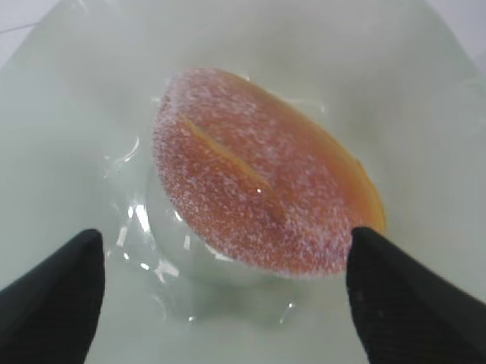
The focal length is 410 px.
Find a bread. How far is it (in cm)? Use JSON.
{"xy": [256, 178], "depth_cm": 14.6}
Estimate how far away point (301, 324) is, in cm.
18.7
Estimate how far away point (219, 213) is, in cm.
15.6
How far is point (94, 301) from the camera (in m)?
0.111
